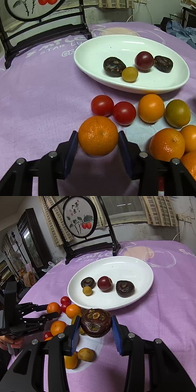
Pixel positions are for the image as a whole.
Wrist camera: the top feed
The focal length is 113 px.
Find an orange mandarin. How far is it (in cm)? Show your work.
Location: (98, 135)
Endpoints: (77, 135), (118, 135)
Span in pixels = 118 − 77 = 41 px
Real span ≈ 4.0 cm
Distance = focal length × real span / span in pixels = 113 × 4.0 / 41 = 11.0 cm
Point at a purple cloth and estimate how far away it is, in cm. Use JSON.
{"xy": [24, 98], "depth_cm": 18.4}
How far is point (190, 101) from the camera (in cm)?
15.7
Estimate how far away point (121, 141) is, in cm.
10.2
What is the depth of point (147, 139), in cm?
12.7
